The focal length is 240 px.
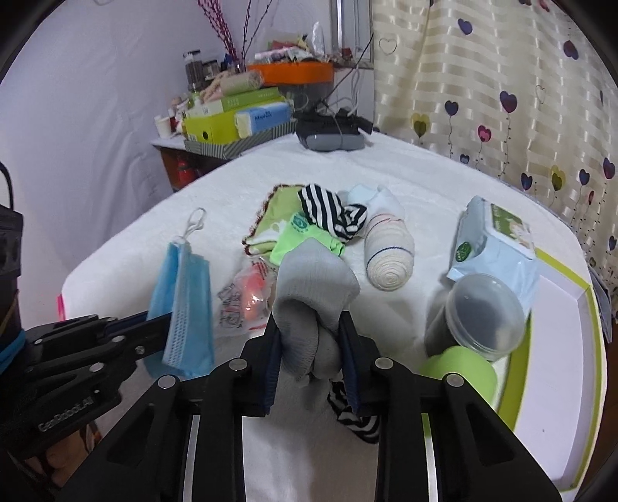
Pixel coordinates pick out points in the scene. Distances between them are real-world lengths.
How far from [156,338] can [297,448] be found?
0.116m

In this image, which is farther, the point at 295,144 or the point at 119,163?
the point at 119,163

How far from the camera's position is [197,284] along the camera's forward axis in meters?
0.139

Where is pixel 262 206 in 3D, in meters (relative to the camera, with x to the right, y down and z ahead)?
(-0.050, -0.059, 0.259)

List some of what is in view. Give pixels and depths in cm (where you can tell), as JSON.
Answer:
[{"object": "clear lidded cup", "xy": [482, 313]}, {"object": "black-and-white striped sock", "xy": [331, 212], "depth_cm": 22.3}, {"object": "pale rolled sock", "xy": [388, 247], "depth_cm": 19.0}, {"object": "bunched grey sock", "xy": [313, 285], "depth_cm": 11.0}, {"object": "wipes pack", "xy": [498, 247], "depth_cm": 15.9}, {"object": "bright green sock", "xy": [291, 240]}]

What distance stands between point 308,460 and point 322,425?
2.9 cm

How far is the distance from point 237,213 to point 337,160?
22.5 cm

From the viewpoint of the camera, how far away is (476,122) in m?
0.455

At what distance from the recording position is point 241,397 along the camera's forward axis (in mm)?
66

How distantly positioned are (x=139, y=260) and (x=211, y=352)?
0.217 m

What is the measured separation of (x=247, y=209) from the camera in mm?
318

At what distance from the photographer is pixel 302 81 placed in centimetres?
60.6

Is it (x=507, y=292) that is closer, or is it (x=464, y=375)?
(x=464, y=375)

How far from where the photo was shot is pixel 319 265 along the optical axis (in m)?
0.122

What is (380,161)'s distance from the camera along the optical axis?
42.2cm

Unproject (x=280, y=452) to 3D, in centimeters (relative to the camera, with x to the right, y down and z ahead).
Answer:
(-1.8, 13.2, 12.1)

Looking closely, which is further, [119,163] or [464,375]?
[119,163]

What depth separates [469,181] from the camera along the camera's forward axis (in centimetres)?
37.4
